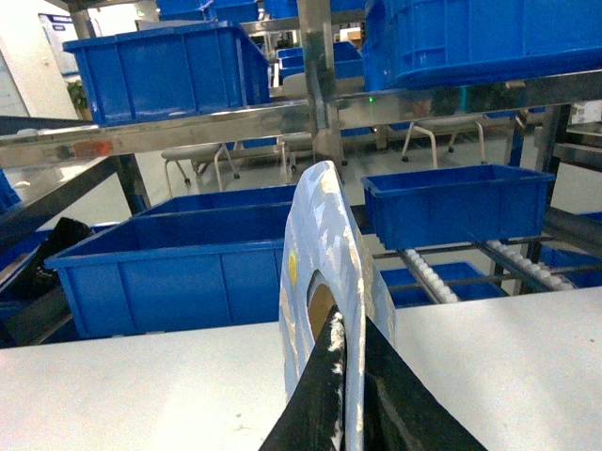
Find the distance between the surface at (542, 338) and the camera.
A) 22 inches
B) 14 inches
C) 9 inches
D) 33 inches
A

Which one is closer to the lens, the surface at (388, 234) or the surface at (122, 392), in this image?
A) the surface at (122, 392)
B) the surface at (388, 234)
A

how far away is the surface at (438, 209) from the camera in this shot
A) 88 inches
B) 191 inches
C) 41 inches
C

Which object, the surface at (401, 425) or the surface at (474, 215), has more distance to the camera?
A) the surface at (401, 425)
B) the surface at (474, 215)
B

Kindly provide the distance between the surface at (438, 209) and the surface at (388, 234).
A) 3 inches
B) 6 inches
C) 13 inches
B

